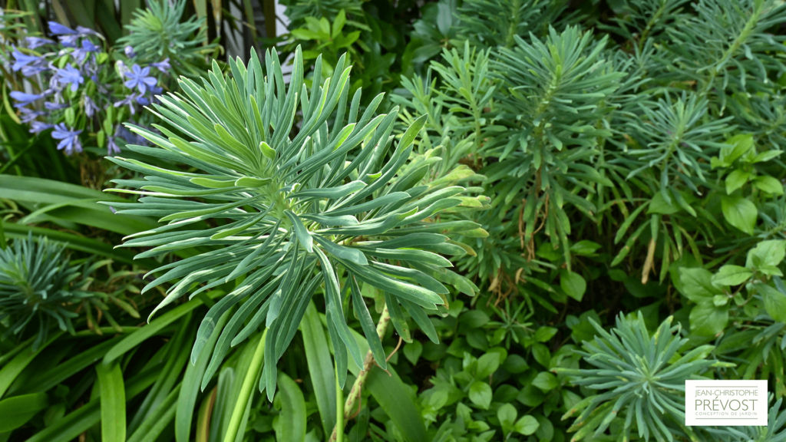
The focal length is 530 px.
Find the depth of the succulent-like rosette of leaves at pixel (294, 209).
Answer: Approx. 0.327 m
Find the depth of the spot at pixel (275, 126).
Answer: Approx. 0.307 m
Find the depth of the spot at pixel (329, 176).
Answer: Approx. 0.330 m
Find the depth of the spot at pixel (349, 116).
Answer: Approx. 0.334 m
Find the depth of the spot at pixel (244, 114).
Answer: Approx. 0.283 m
